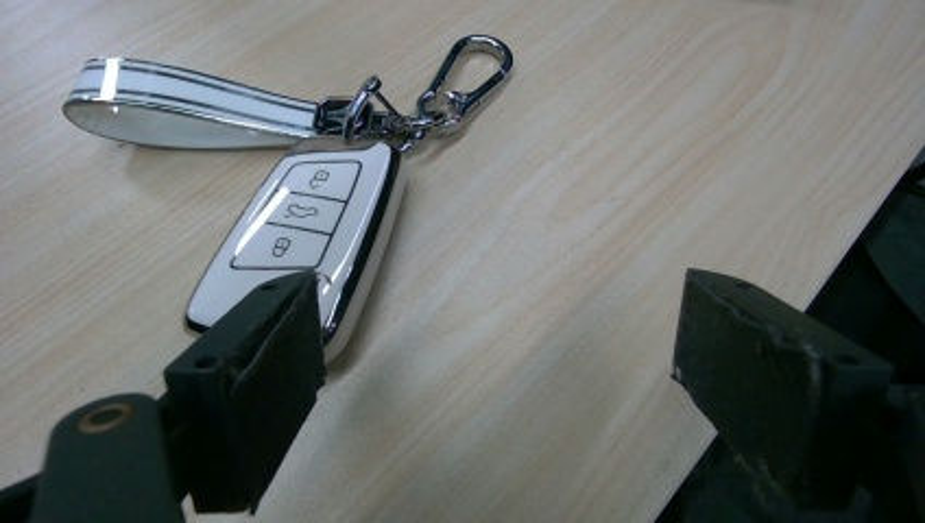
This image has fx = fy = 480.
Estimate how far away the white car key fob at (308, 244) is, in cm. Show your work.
Physical size ≈ 3.7 cm
Opposite edges: (243, 216), (374, 272)
Size in pixels = √((374 − 243)² + (272 − 216)²) = 142 px
Distance = focal length × physical size / size in pixels = 480 × 3.7 / 142 = 12.5 cm
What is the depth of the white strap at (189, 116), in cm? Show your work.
Physical size ≈ 2.2 cm
Opposite edges: (185, 146), (197, 73)
Size in pixels = √((197 − 185)² + (146 − 73)²) = 74 px
Distance = focal length × physical size / size in pixels = 480 × 2.2 / 74 = 14.3 cm
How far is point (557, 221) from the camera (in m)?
0.14
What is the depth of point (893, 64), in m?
0.16
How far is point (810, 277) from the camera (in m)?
0.13
